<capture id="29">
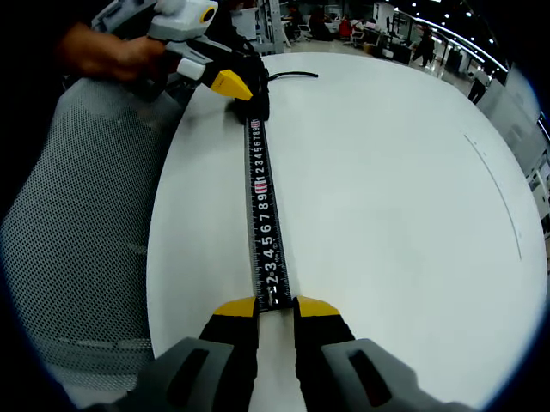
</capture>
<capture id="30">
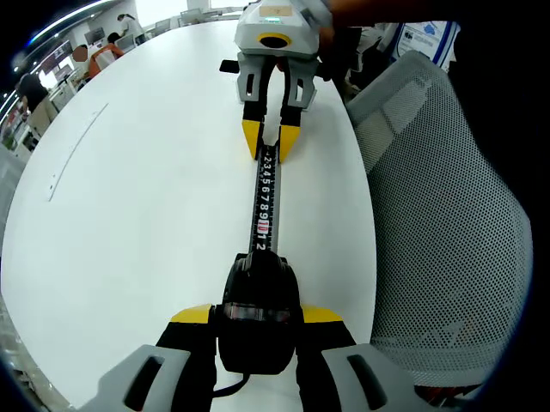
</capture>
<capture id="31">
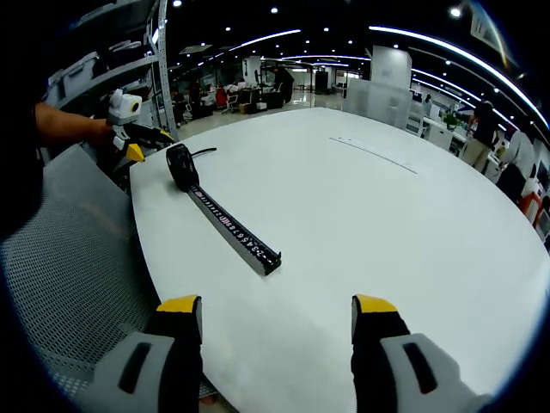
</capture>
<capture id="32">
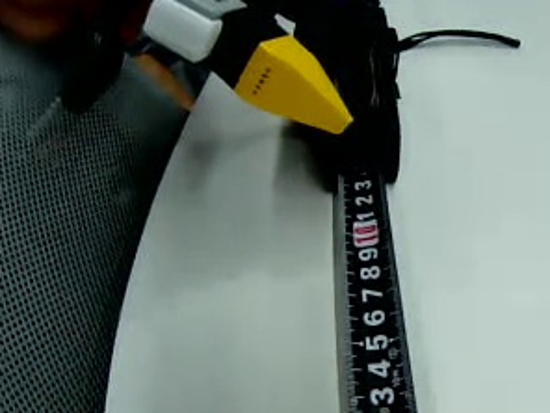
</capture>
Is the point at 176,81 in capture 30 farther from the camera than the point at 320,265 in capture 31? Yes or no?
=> yes
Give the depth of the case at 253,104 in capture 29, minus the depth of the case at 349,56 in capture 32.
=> 3.3 centimetres
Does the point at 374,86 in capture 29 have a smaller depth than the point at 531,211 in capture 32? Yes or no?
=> no
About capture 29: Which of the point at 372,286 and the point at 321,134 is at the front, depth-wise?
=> the point at 372,286
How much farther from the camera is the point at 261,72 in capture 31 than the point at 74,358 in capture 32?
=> 434.4 centimetres
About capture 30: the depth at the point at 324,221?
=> approximately 18.8 centimetres
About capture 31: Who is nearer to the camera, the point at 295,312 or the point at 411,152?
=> the point at 295,312
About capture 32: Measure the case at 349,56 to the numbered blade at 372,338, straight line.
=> approximately 12.0 centimetres
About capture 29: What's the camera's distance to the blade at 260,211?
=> approximately 14.2 centimetres
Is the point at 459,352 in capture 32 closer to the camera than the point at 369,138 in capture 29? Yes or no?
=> yes
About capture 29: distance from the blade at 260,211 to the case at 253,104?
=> approximately 14.9 centimetres
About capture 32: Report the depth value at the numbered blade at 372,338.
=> approximately 12.3 centimetres
